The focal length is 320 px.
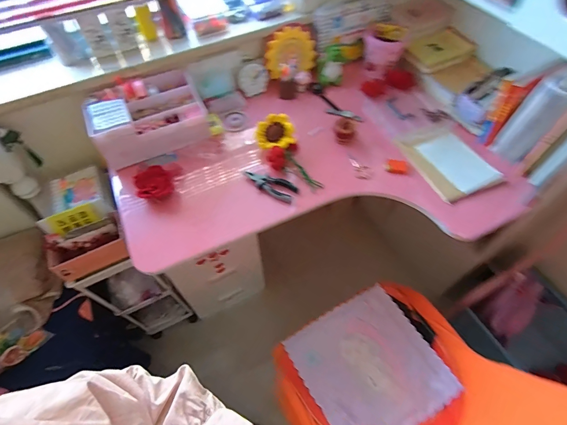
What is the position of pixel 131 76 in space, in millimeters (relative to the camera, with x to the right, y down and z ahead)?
(-419, -377, 897)

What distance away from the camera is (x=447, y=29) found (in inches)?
43.74

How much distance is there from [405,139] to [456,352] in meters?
0.582

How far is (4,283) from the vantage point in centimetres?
91.5

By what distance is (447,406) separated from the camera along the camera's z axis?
80.5cm

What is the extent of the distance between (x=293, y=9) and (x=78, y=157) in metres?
0.819

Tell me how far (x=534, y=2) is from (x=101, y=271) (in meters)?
1.220

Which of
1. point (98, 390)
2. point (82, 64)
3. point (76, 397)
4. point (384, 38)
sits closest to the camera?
point (76, 397)

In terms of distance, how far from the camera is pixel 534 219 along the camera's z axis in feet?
3.724

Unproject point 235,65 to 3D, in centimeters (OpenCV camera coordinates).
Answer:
(-14.7, -45.3, 100.0)

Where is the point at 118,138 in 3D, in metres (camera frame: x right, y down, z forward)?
(-0.429, -0.193, 0.844)

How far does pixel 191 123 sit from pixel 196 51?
0.222m

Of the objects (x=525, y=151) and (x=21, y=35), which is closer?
(x=525, y=151)

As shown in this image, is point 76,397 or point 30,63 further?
point 30,63

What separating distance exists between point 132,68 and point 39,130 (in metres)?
0.307

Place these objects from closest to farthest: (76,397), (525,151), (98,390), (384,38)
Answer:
(76,397) < (98,390) < (525,151) < (384,38)

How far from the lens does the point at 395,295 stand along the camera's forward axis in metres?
0.980

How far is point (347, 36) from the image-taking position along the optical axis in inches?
42.46

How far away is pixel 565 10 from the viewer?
0.653 meters

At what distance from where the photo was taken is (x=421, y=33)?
1.094 m

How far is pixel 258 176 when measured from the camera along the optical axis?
2.825ft

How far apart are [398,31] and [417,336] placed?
3.091 ft

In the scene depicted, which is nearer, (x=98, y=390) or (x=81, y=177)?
(x=98, y=390)
